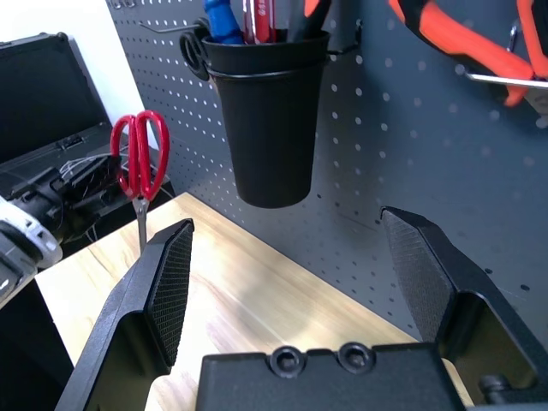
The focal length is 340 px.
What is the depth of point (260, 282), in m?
0.434
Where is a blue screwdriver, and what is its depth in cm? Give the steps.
Location: (225, 29)
Opposite edges: (210, 25), (235, 18)
Size in the image = √((235 − 210)² + (25 − 18)²) = 26 px
Actual size ≈ 1.5 cm
Distance = focal length × actual size / size in the image = 340 × 1.5 / 26 = 19.6 cm
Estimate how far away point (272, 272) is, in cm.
44.5
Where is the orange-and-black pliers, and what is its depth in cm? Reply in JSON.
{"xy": [425, 19], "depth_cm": 15.8}
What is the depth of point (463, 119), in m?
0.218
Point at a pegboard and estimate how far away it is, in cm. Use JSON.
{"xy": [415, 137], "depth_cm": 24.8}
